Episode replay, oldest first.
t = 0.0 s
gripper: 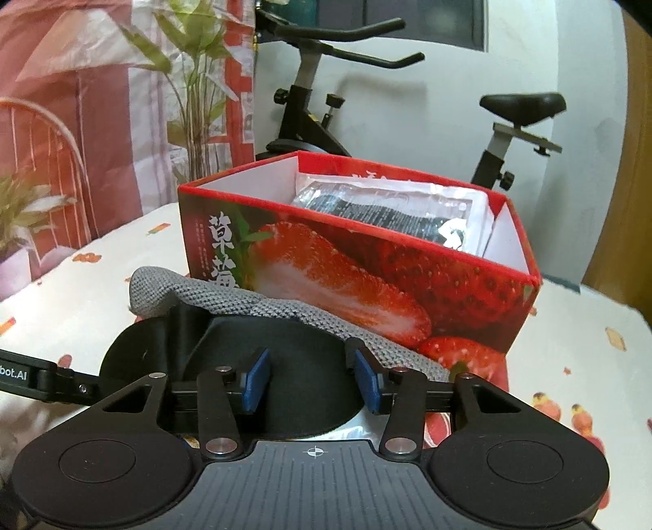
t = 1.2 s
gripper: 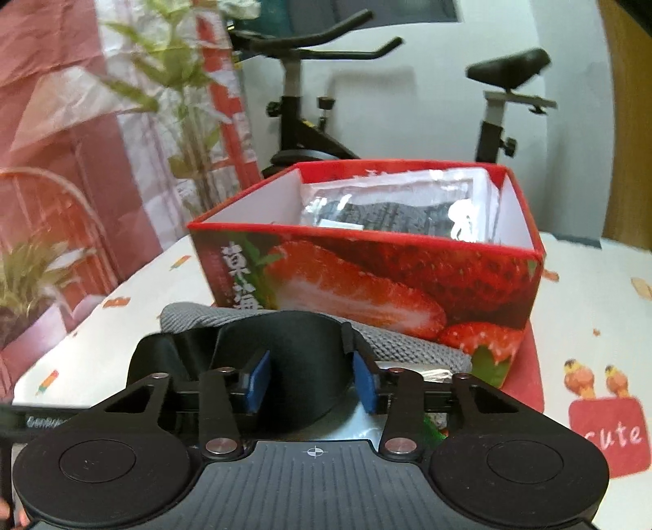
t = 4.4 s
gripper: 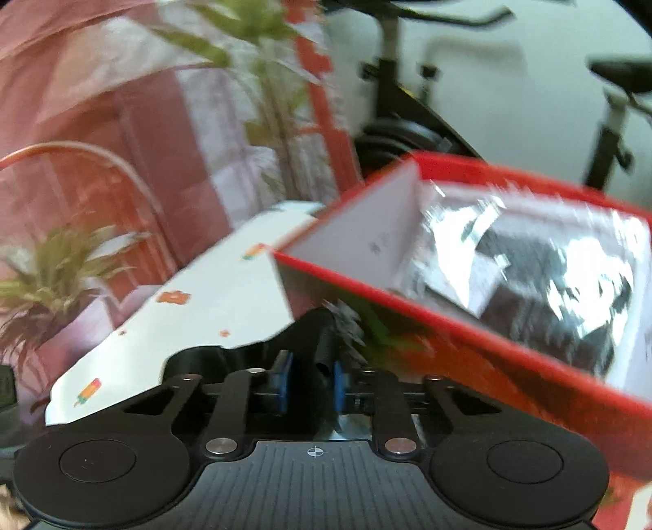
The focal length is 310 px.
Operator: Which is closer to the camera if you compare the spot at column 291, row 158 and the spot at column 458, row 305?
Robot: Looks like the spot at column 458, row 305.
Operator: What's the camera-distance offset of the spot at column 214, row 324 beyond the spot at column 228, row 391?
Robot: The gap is 270 millimeters.
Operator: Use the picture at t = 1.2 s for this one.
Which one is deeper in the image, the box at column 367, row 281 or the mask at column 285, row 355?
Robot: Looks like the box.
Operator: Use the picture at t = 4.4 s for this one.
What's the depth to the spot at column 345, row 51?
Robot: Estimated at 873 millimeters.
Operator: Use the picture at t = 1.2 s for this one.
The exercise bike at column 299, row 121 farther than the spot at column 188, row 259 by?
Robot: About 289 millimeters further away.
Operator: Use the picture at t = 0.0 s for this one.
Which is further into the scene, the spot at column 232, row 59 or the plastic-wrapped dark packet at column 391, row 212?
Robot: The spot at column 232, row 59 is the farther one.
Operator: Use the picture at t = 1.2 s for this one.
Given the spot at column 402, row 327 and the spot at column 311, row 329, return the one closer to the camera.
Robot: Should be the spot at column 311, row 329.
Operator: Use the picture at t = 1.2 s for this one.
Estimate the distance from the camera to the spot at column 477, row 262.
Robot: About 162 millimeters from the camera.
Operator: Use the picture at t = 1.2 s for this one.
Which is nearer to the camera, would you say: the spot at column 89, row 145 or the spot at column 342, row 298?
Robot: It looks like the spot at column 342, row 298 is nearer.
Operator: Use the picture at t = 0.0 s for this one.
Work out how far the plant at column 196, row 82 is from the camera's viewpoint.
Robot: I'd estimate 526 millimeters.
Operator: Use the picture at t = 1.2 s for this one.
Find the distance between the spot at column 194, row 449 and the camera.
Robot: Around 59 millimeters.
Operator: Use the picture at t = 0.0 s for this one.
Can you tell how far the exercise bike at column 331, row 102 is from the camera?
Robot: That's 754 millimeters.
